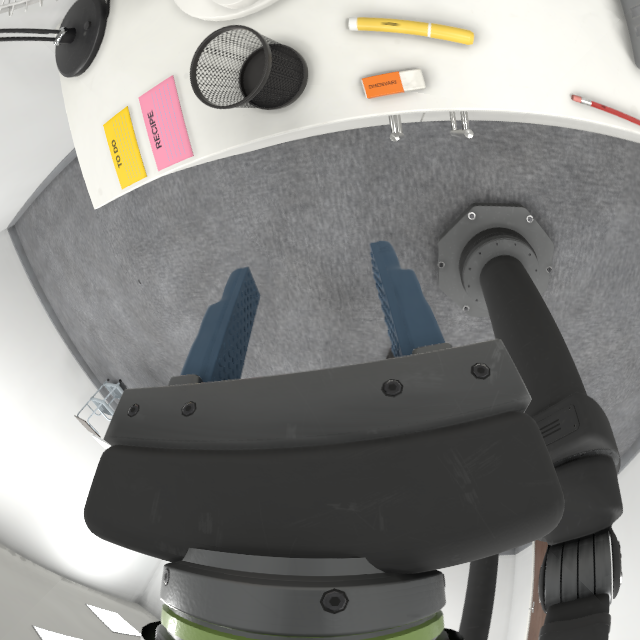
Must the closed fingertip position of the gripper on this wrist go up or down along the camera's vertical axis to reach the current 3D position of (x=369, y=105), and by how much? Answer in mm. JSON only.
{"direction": "up", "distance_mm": 197}

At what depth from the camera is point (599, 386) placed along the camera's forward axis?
108.2 cm

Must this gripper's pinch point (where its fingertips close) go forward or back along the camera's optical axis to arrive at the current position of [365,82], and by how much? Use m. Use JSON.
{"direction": "forward", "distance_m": 0.077}

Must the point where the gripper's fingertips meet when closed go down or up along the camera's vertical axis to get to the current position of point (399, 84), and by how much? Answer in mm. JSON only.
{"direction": "up", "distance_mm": 204}

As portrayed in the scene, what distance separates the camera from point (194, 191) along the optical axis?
1.182 meters

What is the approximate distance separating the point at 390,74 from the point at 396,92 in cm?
2.0

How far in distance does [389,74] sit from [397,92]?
0.068 feet

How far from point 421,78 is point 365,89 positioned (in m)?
0.058

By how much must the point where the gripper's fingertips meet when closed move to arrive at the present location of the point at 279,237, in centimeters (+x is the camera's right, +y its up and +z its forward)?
(-16.4, 31.7, 105.3)

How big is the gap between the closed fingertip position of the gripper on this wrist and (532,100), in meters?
0.297

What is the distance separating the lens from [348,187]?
0.999 meters

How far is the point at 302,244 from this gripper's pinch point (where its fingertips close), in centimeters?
108.1

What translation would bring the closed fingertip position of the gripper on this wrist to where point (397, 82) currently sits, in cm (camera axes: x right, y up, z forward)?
(8.0, 20.6, 6.8)

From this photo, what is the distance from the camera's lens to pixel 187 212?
1.259m

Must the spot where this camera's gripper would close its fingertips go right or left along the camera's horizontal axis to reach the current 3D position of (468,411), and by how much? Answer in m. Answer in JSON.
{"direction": "right", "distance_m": 0.034}

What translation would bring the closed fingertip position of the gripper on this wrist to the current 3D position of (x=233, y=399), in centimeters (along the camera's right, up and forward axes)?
(-1.7, -4.5, -8.3)

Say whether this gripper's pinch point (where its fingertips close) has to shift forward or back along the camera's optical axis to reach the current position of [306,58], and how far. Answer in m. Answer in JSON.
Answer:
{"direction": "forward", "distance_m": 0.082}

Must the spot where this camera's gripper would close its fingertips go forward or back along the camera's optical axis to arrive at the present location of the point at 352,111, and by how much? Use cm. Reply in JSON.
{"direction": "forward", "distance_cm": 10.9}

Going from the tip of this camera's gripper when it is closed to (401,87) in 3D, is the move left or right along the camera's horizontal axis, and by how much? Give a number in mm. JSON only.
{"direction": "right", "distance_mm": 84}

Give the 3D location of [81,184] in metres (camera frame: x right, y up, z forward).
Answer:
(-1.519, 0.863, 1.339)
